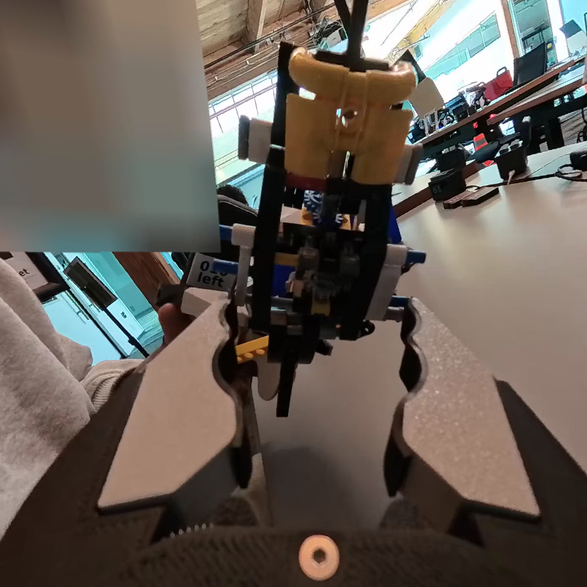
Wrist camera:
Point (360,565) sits 4.4 centimetres from the camera.
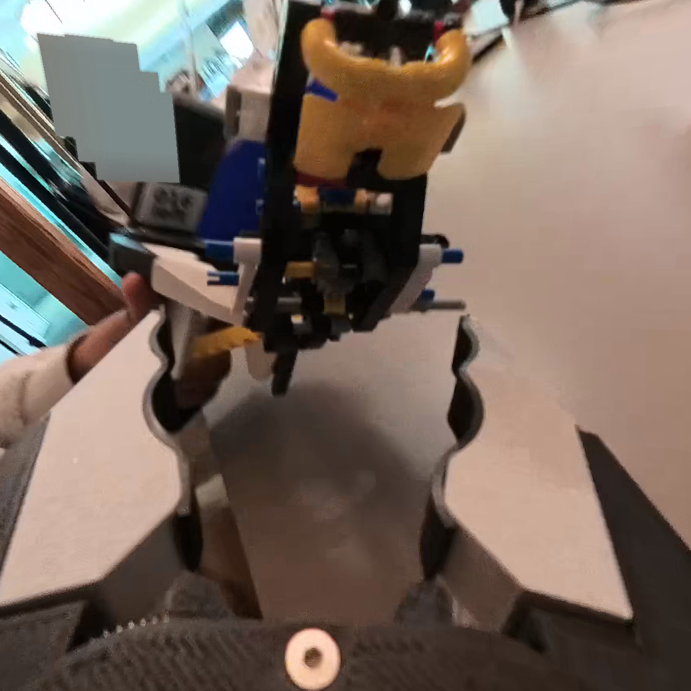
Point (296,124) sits 12.1 centimetres from the camera.
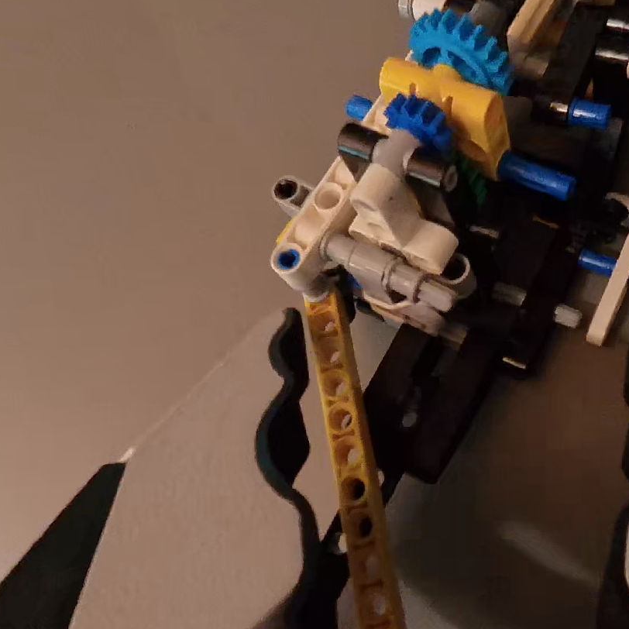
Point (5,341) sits 22.5 centimetres from the camera.
